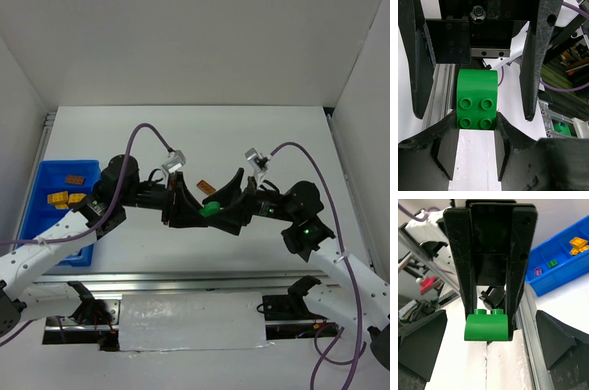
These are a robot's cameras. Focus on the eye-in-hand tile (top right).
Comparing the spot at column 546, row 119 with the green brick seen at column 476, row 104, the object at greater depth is the spot at column 546, row 119.
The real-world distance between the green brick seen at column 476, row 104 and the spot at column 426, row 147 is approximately 6.4 cm.
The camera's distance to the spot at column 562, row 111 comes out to 296.9 cm.
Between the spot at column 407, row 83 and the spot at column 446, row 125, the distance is 39.9 cm.
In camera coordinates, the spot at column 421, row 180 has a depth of 6.2 cm.
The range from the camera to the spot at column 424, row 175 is 6.2 cm.
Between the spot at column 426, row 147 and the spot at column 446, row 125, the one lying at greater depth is the spot at column 446, row 125.
